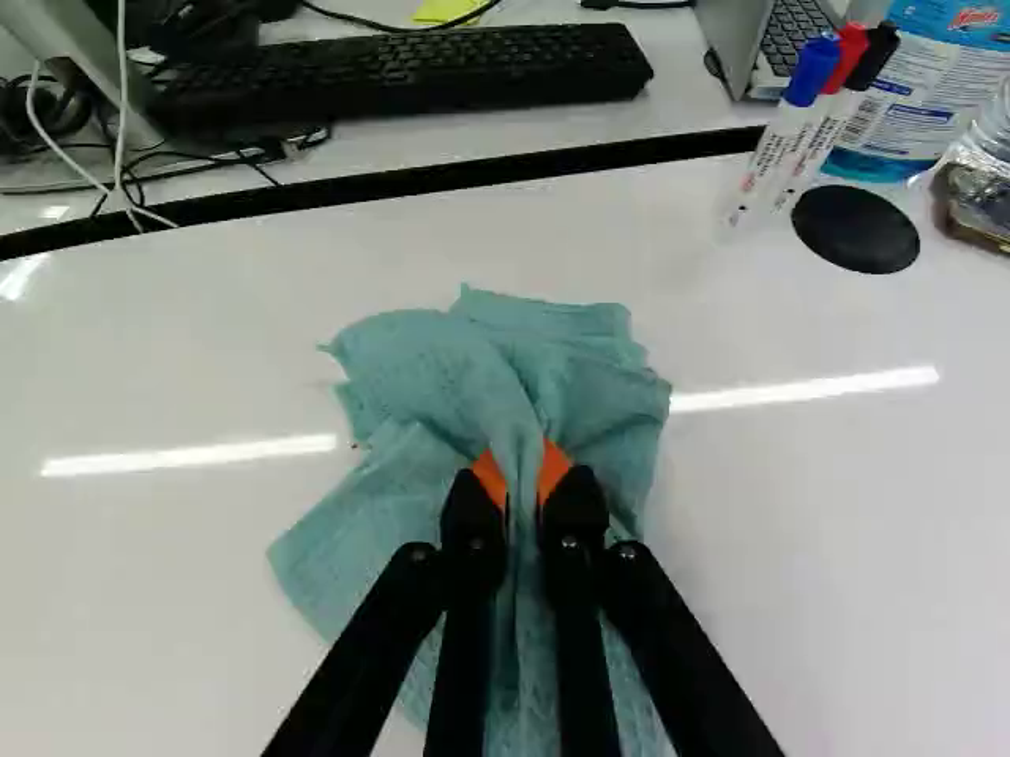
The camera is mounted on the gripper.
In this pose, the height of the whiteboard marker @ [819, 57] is 11.3 cm.
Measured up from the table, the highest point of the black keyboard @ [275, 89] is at 3.5 cm.
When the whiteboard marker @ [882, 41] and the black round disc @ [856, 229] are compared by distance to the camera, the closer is the whiteboard marker.
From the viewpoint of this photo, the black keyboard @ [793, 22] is 35.9 cm away.
